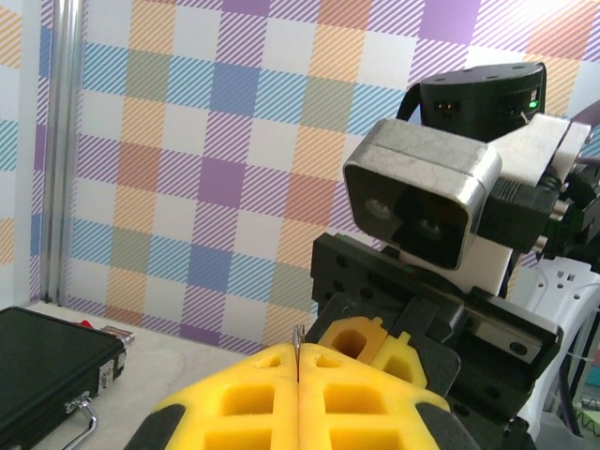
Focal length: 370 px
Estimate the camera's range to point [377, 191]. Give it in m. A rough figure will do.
approximately 0.13 m
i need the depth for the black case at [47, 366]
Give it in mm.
approximately 447 mm
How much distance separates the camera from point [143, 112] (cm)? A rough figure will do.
approximately 72 cm
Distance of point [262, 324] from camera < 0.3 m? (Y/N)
N
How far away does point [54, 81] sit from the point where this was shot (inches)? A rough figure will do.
approximately 28 in
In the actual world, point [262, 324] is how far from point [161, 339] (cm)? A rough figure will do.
approximately 20 cm
